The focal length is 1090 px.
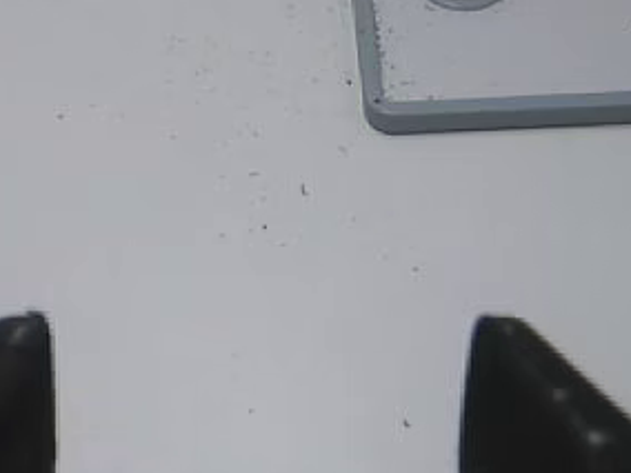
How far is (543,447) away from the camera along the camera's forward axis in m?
0.096

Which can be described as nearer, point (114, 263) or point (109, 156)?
point (114, 263)

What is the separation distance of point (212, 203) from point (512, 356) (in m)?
0.310

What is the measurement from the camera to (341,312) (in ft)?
1.268

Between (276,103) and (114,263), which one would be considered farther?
(276,103)

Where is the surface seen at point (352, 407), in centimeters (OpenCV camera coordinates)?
(1.2, 5.5, 36.7)

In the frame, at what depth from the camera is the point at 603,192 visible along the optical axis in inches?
16.28

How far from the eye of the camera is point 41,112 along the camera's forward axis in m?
0.439

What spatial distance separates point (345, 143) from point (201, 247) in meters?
0.072

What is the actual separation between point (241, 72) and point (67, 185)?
87 millimetres

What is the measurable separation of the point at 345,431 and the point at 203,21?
19.6 cm

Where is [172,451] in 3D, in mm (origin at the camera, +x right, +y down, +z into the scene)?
(-46, 69, 359)

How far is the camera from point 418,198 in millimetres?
413

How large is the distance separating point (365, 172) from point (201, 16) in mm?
110

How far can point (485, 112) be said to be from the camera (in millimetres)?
428

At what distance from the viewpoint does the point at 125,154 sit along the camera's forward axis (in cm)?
42.7

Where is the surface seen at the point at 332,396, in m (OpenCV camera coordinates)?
(0.005, 0.052, 0.369)

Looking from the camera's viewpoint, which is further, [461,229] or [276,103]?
[276,103]

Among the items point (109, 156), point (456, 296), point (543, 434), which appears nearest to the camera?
point (543, 434)

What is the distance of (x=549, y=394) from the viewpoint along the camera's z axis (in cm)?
10.2

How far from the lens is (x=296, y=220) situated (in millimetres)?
408

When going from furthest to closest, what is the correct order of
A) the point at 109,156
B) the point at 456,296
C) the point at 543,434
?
1. the point at 109,156
2. the point at 456,296
3. the point at 543,434

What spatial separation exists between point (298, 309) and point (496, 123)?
0.369 feet
